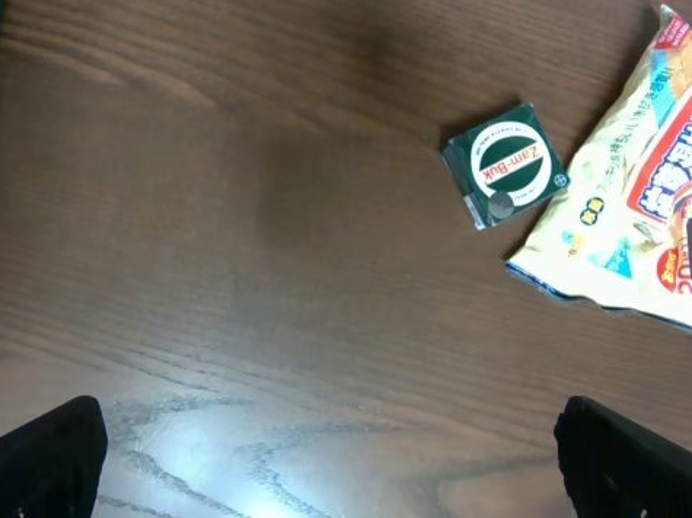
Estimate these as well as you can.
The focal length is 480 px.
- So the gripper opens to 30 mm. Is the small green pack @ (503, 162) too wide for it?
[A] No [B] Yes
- B
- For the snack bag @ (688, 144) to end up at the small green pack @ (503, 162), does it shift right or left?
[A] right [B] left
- B
